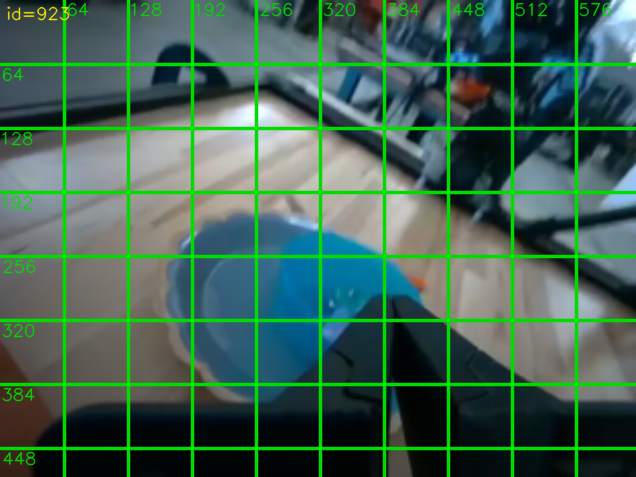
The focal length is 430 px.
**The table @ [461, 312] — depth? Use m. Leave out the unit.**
0.444

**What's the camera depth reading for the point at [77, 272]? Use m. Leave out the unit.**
0.293

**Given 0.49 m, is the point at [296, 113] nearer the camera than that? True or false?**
false

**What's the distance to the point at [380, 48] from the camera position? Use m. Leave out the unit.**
1.923

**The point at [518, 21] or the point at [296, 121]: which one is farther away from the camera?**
point at [296, 121]

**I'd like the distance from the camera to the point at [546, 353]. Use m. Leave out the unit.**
0.444

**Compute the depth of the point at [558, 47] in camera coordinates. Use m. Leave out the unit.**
0.477

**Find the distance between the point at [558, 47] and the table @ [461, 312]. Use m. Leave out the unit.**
0.331

